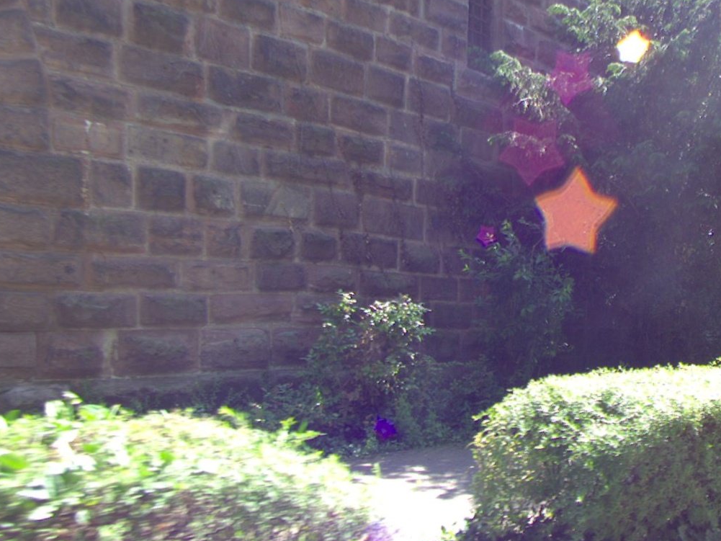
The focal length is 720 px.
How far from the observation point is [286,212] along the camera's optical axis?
8.74 metres

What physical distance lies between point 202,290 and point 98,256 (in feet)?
3.72

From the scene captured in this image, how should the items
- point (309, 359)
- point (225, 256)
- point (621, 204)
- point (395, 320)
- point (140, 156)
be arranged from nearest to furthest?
point (395, 320) → point (140, 156) → point (225, 256) → point (309, 359) → point (621, 204)

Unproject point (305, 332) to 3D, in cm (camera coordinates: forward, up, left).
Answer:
(883, -74, 65)

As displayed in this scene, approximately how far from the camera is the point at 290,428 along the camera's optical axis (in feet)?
22.8

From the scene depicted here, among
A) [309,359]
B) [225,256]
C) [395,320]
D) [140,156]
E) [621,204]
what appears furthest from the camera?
[621,204]

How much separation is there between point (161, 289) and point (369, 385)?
243 centimetres

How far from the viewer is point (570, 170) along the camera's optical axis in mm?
9540

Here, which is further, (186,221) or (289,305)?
(289,305)

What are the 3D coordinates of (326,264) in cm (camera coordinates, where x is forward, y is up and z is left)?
(908, 7, 40)

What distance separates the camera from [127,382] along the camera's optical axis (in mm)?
7590

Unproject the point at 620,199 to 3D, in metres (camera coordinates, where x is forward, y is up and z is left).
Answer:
(10.42, 1.03, -3.88)

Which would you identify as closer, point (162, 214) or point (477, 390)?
point (162, 214)

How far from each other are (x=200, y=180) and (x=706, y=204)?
20.6ft

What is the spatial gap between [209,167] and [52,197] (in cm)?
167

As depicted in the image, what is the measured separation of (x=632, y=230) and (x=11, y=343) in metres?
7.48

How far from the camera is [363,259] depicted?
9.38m

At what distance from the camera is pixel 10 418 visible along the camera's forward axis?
22.8ft

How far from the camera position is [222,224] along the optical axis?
827cm

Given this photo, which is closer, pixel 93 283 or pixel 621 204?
pixel 93 283

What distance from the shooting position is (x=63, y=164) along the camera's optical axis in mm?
7290

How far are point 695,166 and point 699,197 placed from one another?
0.38 meters

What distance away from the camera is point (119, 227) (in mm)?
7576
